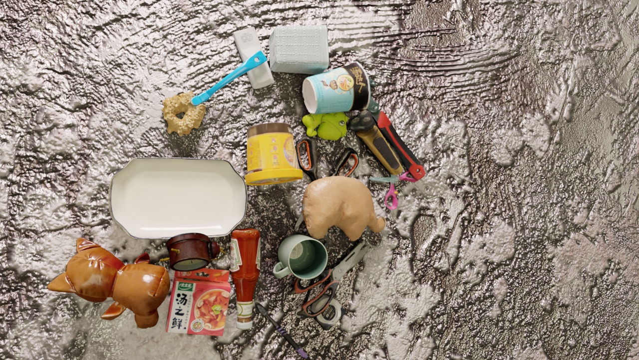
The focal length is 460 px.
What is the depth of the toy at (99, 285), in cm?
85.7
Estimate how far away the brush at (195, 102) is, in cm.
93.4
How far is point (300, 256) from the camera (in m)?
0.922
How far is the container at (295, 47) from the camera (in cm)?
97.5
